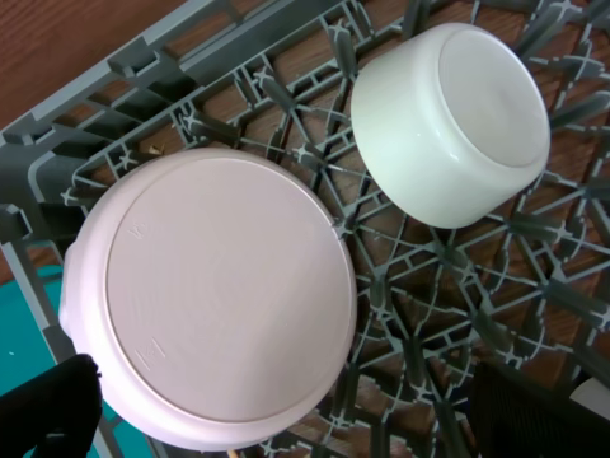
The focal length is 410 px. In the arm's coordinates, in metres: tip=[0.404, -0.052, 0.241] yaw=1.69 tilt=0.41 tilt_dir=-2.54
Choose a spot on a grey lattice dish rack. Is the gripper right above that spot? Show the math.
Grey lattice dish rack: at (506, 290)
Where the gripper would land: (340, 261)
Offset right in the image ≈ 0.118 m
Offset up in the image ≈ -0.024 m
Image right, in the arm's axes = (cos(yaw), sin(yaw)) = (cos(1.69), sin(1.69)) = (-0.119, 0.993)
Image up, in the arm's axes = (-sin(yaw), cos(yaw)) = (-0.993, -0.119)
Move = offset right × image right + offset up × image up = 0.118 × (-0.119, 0.993) + (-0.024) × (-0.993, -0.119) = (0.010, 0.120) m
Goal = tip + move = (0.404, -0.052) + (0.010, 0.120) = (0.414, 0.068) m
Length of the move = √(0.010² + 0.120²) = 0.120 m
Lined up (within 0.02 m)? 0.120 ≥ 0.02, so no
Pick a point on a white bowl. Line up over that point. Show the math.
White bowl: at (206, 313)
Where the gripper would land: (340, 261)
Offset right in the image ≈ -0.067 m
Offset up in the image ≈ -0.020 m
Image right, in the arm's axes = (cos(yaw), sin(yaw)) = (cos(1.69), sin(1.69)) = (-0.119, 0.993)
Image up, in the arm's axes = (-sin(yaw), cos(yaw)) = (-0.993, -0.119)
Move = offset right × image right + offset up × image up = -0.067 × (-0.119, 0.993) + (-0.020) × (-0.993, -0.119) = (0.028, -0.064) m
Goal = tip + move = (0.404, -0.052) + (0.028, -0.064) = (0.432, -0.116) m
Length of the move = √(0.028² + (-0.064)²) = 0.070 m
Lined up before moving (within 0.02 m)? 0.070 ≥ 0.02, so no
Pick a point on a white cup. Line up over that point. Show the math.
White cup: at (453, 125)
Where the gripper would land: (340, 261)
Offset right in the image ≈ 0.058 m
Offset up in the image ≈ 0.078 m
Image right, in the arm's axes = (cos(yaw), sin(yaw)) = (cos(1.69), sin(1.69)) = (-0.119, 0.993)
Image up, in the arm's axes = (-sin(yaw), cos(yaw)) = (-0.993, -0.119)
Move = offset right × image right + offset up × image up = 0.058 × (-0.119, 0.993) + 0.078 × (-0.993, -0.119) = (-0.084, 0.048) m
Goal = tip + move = (0.404, -0.052) + (-0.084, 0.048) = (0.320, -0.004) m
Length of the move = √((-0.084)² + 0.048²) = 0.097 m
Lined up before moving (within 0.02 m)? 0.097 ≥ 0.02, so no
